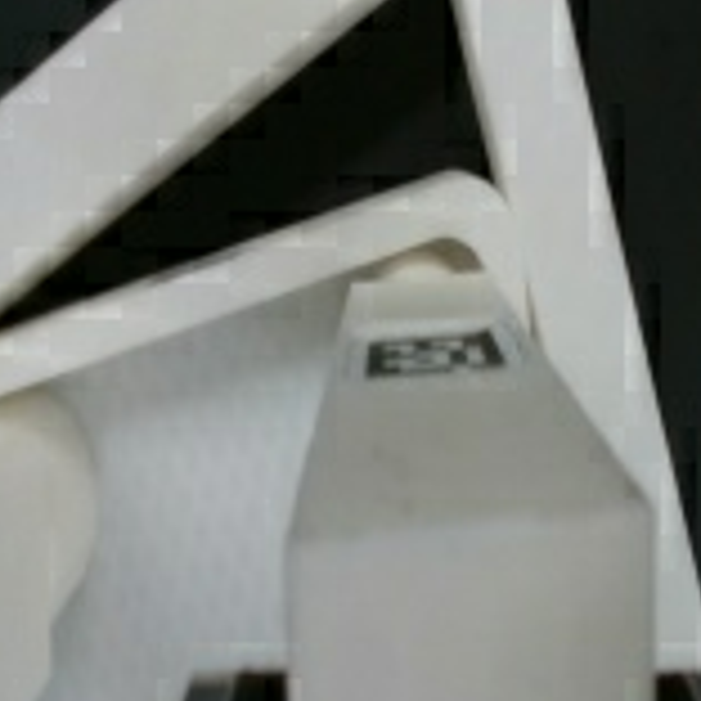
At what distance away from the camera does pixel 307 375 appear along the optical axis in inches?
7.40

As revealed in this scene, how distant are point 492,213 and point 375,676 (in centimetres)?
10.2

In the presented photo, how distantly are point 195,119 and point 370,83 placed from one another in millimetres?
46

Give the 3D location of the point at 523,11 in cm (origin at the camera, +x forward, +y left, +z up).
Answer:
(14.9, -3.7, 4.1)

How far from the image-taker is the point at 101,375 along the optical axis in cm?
19.2

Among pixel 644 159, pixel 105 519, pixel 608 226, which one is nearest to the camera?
pixel 608 226

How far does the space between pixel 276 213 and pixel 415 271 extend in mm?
40

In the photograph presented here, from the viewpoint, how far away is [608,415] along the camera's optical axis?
0.156 m

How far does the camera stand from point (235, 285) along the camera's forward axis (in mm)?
171

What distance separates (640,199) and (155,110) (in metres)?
0.119

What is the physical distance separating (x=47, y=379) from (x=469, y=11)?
12.0 cm

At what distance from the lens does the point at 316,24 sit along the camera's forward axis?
15.4 cm

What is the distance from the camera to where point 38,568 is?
168mm

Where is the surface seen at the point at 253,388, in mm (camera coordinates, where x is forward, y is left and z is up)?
(190, 25, -6)

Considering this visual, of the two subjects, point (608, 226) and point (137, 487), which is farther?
point (137, 487)

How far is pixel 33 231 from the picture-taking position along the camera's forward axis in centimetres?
16.3

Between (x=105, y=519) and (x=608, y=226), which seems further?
(x=105, y=519)

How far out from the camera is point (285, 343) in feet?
0.616

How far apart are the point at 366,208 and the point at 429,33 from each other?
3.4cm

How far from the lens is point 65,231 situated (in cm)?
16.3

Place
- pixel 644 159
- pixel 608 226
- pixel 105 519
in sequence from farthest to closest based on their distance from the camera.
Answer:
pixel 105 519 → pixel 644 159 → pixel 608 226

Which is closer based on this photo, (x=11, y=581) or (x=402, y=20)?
(x=11, y=581)

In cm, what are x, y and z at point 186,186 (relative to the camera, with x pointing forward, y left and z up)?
(18.7, 4.2, 2.4)
